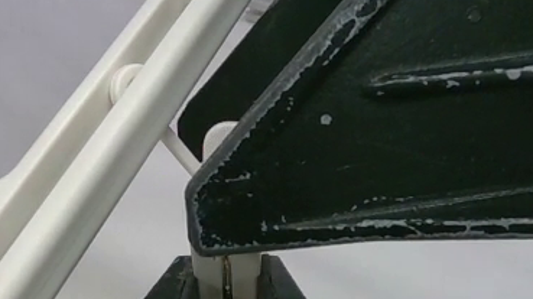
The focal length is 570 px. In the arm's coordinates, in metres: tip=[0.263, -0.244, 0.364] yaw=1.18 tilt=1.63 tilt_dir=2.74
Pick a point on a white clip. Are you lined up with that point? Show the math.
White clip: pixel (227, 278)
Where the gripper would land, going straight down: (227, 271)
Error right in the image ≈ 0.003 m
Error up in the image ≈ -0.014 m
Image right, in the arm's axes = (cos(yaw), sin(yaw)) = (cos(1.18), sin(1.18)) = (0.381, 0.925)
Image up, in the arm's axes = (-sin(yaw), cos(yaw)) = (-0.925, 0.381)
Move = error right × image right + error up × image up = 0.003 × (0.381, 0.925) + (-0.014) × (-0.925, 0.381) = (0.014, -0.003) m
Goal = tip + move = (0.263, -0.244) + (0.014, -0.003) = (0.277, -0.247) m
Length of the move = √(0.014² + (-0.003)²) = 0.014 m
Lined up (within 0.02 m)? 0.014 < 0.02, so yes
